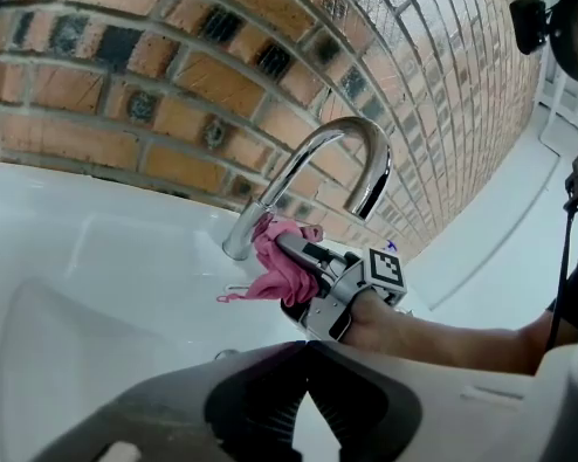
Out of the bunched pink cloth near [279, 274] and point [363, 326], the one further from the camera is the bunched pink cloth near [279, 274].
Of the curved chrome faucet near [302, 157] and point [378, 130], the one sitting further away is the curved chrome faucet near [302, 157].
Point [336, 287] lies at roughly 19.7 centimetres from the camera.
